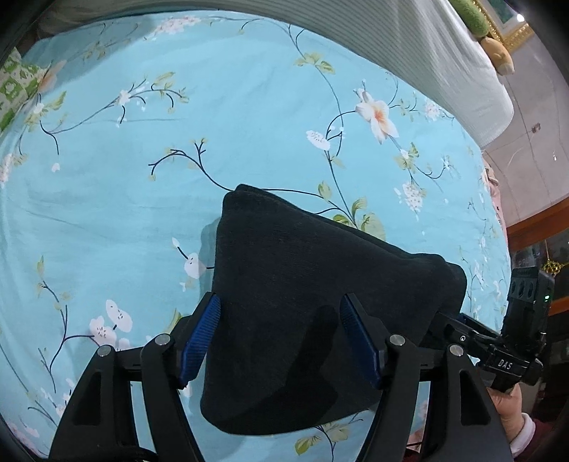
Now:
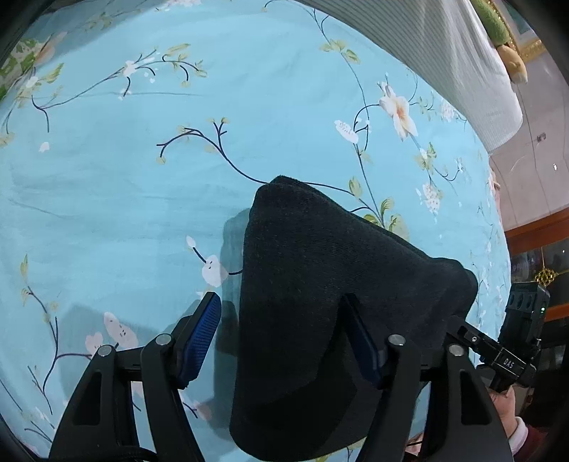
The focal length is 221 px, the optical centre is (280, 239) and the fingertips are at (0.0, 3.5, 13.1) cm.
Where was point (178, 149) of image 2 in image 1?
[166, 167]
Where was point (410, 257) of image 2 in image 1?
[382, 254]
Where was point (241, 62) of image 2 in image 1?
[219, 85]
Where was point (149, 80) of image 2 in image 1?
[141, 108]
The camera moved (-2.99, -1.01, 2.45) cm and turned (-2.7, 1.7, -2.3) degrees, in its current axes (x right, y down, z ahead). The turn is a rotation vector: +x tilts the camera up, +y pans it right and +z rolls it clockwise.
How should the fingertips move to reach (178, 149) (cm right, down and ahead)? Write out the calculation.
Match in image 1: (166, 167)
Lens distortion: too large to triangulate
Depth ≈ 14.1 cm
Right of the camera ≈ -7.5 cm
Down from the camera ≈ -6.7 cm
Offset = (right, down, depth) − fingertips = (-7.5, -6.7, 14.1) − (0.0, 3.5, 13.1) = (-7.5, -10.2, 1.0) cm
Would closing now pinch that exact spot? no
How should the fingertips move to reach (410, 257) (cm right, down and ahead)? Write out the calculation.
Match in image 1: (382, 254)
Lens distortion: too large to triangulate
Depth ≈ 14.1 cm
Right of the camera ≈ 9.5 cm
Down from the camera ≈ 1.3 cm
Offset = (right, down, depth) − fingertips = (9.5, 1.3, 14.1) − (0.0, 3.5, 13.1) = (9.5, -2.2, 1.0) cm
Would closing now pinch that exact spot? no
